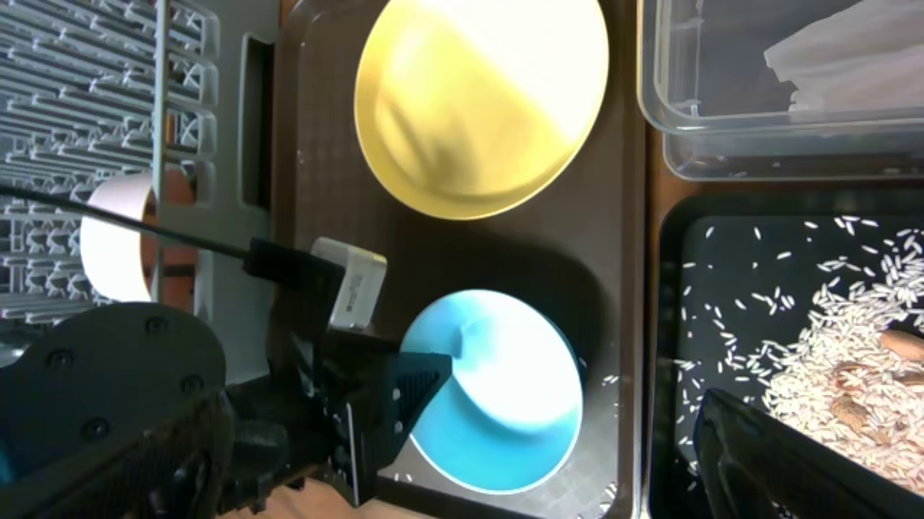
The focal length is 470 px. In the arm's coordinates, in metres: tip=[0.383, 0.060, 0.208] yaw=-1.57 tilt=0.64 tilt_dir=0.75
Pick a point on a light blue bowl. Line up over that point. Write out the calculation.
Light blue bowl: at (498, 424)
Spot straight below the gripper: (618, 321)
Offset right in the picture ≈ -0.078 m
Offset up in the picture ≈ -0.075 m
Picture right, in the arm's axes = (cos(yaw), sin(yaw)) = (cos(-1.57), sin(-1.57)) = (0.001, -1.000)
Picture up, in the arm's axes = (-sin(yaw), cos(yaw)) = (1.000, 0.001)
Move = offset right × picture right + offset up × picture up = -0.078 × (0.001, -1.000) + (-0.075) × (1.000, 0.001) = (-0.075, 0.078) m
Target = tip + move = (0.383, 0.060) + (-0.075, 0.078) = (0.308, 0.138) m
Length of the move = √((-0.075)² + 0.078²) = 0.108 m
Already lined up (within 0.02 m)? 0.108 ≥ 0.02, so no
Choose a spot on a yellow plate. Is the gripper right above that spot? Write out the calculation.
Yellow plate: at (482, 78)
Spot straight below the gripper: (618, 321)
Offset right in the picture ≈ -0.089 m
Offset up in the picture ≈ 0.164 m
Picture right, in the arm's axes = (cos(yaw), sin(yaw)) = (cos(-1.57), sin(-1.57)) = (0.001, -1.000)
Picture up, in the arm's axes = (-sin(yaw), cos(yaw)) = (1.000, 0.001)
Move = offset right × picture right + offset up × picture up = -0.089 × (0.001, -1.000) + 0.164 × (1.000, 0.001) = (0.164, 0.089) m
Target = tip + move = (0.383, 0.060) + (0.164, 0.089) = (0.547, 0.149) m
Length of the move = √(0.164² + 0.089²) = 0.187 m
Lined up (within 0.02 m)? 0.187 ≥ 0.02, so no
